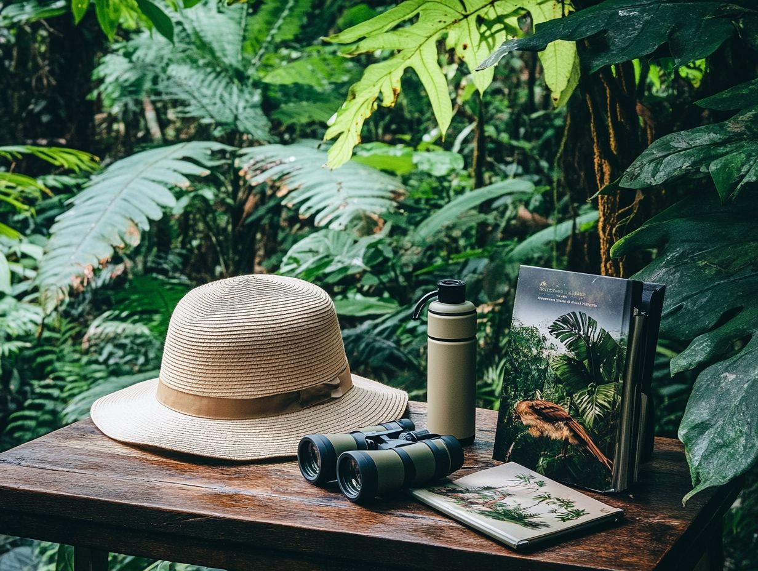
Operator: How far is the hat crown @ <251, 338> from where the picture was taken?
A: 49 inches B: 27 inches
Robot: A
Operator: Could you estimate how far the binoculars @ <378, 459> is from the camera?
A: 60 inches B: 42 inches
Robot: B
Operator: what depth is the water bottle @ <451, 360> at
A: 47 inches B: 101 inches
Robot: A
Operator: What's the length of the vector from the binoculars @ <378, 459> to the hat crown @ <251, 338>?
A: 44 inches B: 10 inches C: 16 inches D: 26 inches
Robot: B
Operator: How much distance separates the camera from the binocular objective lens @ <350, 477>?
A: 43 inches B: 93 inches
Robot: A
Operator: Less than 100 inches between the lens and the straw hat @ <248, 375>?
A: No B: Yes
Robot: B
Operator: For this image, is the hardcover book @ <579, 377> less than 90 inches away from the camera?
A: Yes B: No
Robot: A
